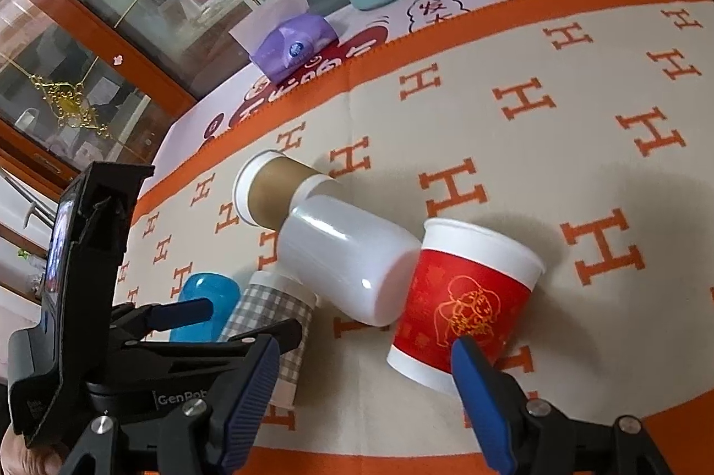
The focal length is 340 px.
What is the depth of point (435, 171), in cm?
25.6
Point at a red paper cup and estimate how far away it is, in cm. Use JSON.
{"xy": [475, 277], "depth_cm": 14.3}
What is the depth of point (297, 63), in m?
0.463
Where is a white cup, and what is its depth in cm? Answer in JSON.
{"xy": [350, 254], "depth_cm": 19.7}
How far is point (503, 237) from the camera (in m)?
0.141
